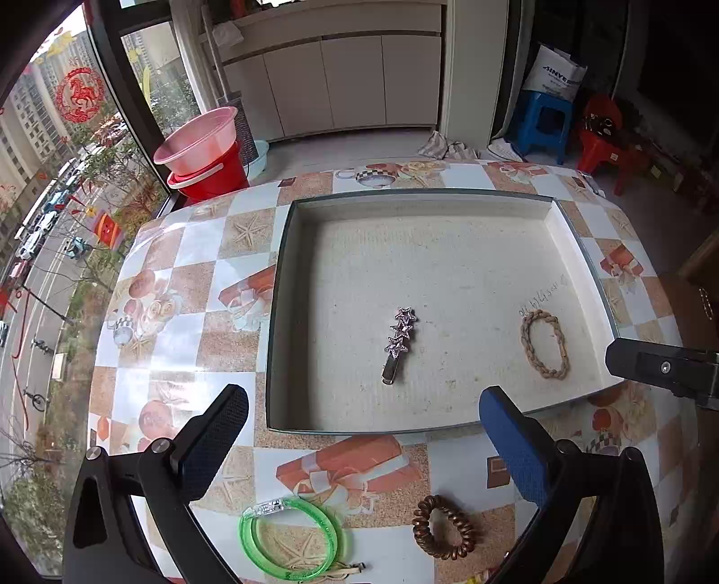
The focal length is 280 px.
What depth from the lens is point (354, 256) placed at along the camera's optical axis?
0.849 ft

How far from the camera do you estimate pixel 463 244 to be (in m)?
0.256

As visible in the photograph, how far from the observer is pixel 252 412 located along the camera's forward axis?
0.203 metres

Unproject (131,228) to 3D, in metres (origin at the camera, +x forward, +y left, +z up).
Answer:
(0.804, 0.938, 0.321)

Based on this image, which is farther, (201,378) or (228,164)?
(228,164)

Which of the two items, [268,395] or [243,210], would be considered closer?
[268,395]

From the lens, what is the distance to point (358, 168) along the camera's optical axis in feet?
1.066

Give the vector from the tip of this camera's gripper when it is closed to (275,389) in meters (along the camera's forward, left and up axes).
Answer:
(0.052, 0.061, -0.023)

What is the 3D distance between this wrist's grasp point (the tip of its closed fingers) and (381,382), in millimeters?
78

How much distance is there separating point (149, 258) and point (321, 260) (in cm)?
25.2

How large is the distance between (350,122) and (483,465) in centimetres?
161.1

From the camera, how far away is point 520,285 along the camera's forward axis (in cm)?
23.0

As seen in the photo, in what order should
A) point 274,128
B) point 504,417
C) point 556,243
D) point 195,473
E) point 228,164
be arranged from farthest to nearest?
point 274,128
point 228,164
point 556,243
point 504,417
point 195,473

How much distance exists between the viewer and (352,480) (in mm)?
174

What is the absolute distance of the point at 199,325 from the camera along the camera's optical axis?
244 mm

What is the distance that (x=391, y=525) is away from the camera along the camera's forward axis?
15.5 centimetres

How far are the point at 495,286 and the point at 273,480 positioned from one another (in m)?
0.249

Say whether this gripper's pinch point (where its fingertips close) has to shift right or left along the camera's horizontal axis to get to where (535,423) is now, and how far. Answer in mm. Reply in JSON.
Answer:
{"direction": "right", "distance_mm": 60}

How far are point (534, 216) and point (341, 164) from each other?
47.50 inches

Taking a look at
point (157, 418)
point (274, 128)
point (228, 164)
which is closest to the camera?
point (157, 418)

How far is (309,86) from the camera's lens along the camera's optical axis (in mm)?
1068

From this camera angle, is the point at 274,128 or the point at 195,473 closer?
the point at 195,473

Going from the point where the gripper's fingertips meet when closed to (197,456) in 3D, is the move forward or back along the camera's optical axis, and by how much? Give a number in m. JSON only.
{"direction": "back", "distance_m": 0.066}

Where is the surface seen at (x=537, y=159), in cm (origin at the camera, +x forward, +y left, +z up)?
(122.7, -103.4, 87.5)

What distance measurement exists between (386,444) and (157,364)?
23.7 centimetres

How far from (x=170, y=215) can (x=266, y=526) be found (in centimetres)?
41.4

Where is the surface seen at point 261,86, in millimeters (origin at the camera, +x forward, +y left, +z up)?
(1024, 521, 1144)
